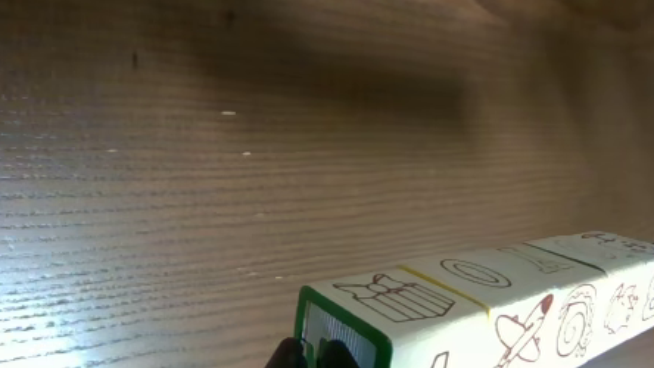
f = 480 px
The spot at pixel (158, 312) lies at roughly 181 mm from the camera.
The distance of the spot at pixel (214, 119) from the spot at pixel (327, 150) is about 55 mm.
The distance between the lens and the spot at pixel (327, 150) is 212 mm.
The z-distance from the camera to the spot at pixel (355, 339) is 99 mm.
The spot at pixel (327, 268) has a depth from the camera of 226 mm.
